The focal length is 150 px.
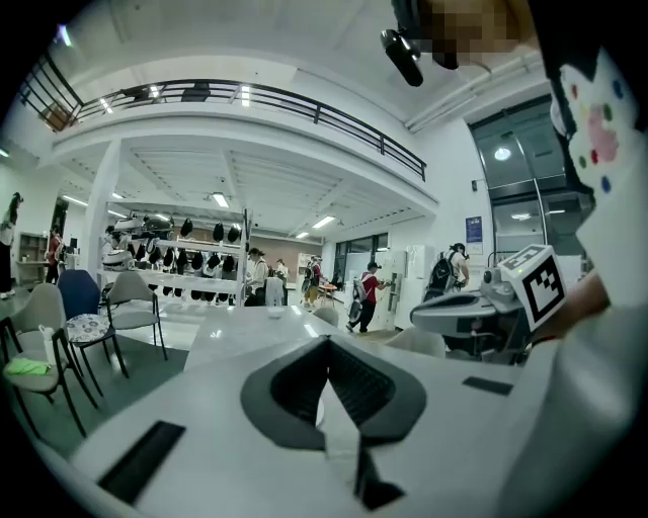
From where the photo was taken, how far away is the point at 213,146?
1.300 meters

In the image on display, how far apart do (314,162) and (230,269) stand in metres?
1.763

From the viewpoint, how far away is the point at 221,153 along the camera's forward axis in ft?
5.073

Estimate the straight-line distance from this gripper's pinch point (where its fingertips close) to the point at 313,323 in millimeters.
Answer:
822

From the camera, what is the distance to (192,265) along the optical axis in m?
1.671

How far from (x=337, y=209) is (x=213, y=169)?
2806 mm

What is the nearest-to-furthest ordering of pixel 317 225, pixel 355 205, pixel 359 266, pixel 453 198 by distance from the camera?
pixel 453 198 → pixel 355 205 → pixel 317 225 → pixel 359 266

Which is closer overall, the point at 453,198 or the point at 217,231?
the point at 217,231

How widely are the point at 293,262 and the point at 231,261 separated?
340.9cm

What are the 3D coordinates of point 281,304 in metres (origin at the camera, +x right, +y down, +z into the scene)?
(-0.605, 0.626, 2.132)

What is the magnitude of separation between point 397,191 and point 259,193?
2.765 meters

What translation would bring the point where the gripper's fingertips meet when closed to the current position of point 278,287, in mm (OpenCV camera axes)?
(-649, 332, 2014)

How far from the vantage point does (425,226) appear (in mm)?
2779

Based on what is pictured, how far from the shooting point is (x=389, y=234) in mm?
3681

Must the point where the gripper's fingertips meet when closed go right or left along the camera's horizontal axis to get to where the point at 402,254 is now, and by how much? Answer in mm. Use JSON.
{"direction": "right", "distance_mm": 1567}

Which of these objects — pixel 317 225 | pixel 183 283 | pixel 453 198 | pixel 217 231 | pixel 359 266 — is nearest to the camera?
pixel 183 283

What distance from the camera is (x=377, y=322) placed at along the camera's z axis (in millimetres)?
3201

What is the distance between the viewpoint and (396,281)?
2.841 m

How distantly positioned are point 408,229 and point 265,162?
3.155 meters

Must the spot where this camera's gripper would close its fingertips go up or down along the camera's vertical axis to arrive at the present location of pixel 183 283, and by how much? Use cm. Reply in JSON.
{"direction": "down", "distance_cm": 18.3}

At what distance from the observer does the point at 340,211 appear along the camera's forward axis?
12.319 ft

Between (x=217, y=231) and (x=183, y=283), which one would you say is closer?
(x=183, y=283)

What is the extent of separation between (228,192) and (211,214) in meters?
1.713

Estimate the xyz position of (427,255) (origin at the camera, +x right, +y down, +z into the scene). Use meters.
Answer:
(1.888, -0.102, 2.457)

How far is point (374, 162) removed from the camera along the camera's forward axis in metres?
1.886

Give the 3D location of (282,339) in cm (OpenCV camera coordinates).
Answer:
(-18.2, 35.2, 62.8)

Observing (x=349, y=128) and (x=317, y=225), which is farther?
(x=317, y=225)
